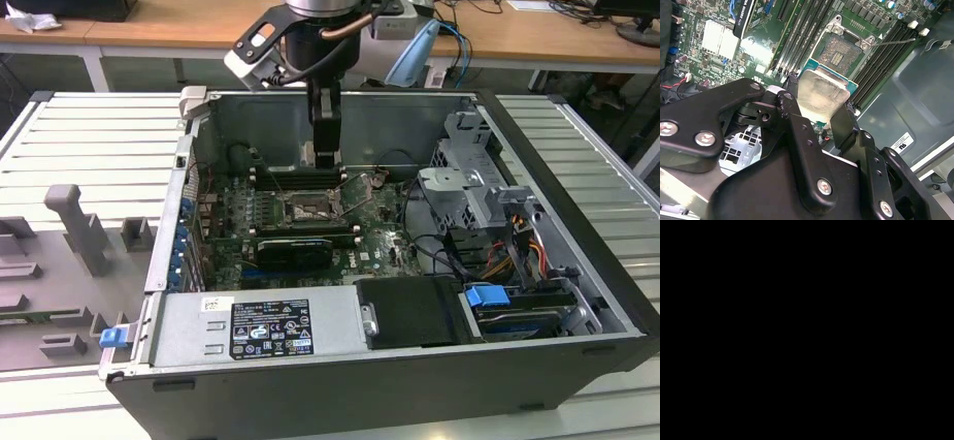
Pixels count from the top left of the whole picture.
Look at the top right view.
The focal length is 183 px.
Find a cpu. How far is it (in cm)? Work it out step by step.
Location: (822, 94)
Endpoints: (798, 82), (841, 106)
Size in the image = √((841 - 798)² + (106 - 82)²) = 49 px
Actual size ≈ 4.0 cm
Depth = focal length × actual size / size in the image = 183 × 4.0 / 49 = 14.9 cm
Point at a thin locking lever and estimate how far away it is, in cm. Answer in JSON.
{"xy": [896, 42], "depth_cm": 25.1}
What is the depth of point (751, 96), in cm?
9.6
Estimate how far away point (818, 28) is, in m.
0.245
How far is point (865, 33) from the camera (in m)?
0.249
